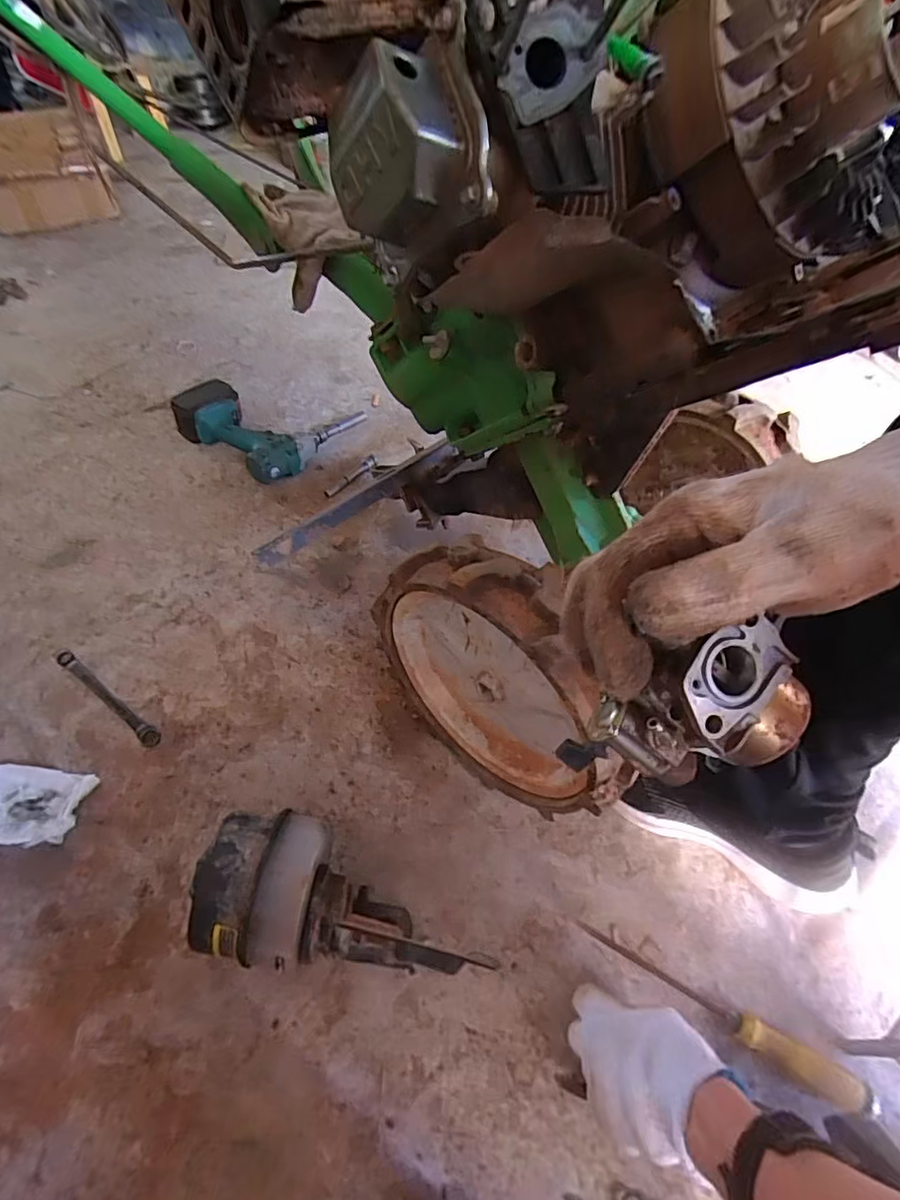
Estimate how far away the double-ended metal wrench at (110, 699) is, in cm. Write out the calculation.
Opposite edges: (61, 652), (157, 744)
Physical size parallel to the image plane ≈ 17.0 cm
Size in pixels = √((157 − 61)² + (744 − 652)²) = 133 px
Focal length ≈ 540 px
Distance from the camera = focal length × physical size / size in pixels = 540 × 17.0 / 133 = 69.0 cm
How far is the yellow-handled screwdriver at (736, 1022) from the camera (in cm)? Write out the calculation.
Opposite edges: (577, 922), (877, 1112)
Physical size parallel to the image plane ≈ 33.7 cm
Size in pixels = √((877 − 577)² + (1112 − 922)²) = 355 px
Distance from the camera = focal length × physical size / size in pixels = 540 × 33.7 / 355 = 51.3 cm
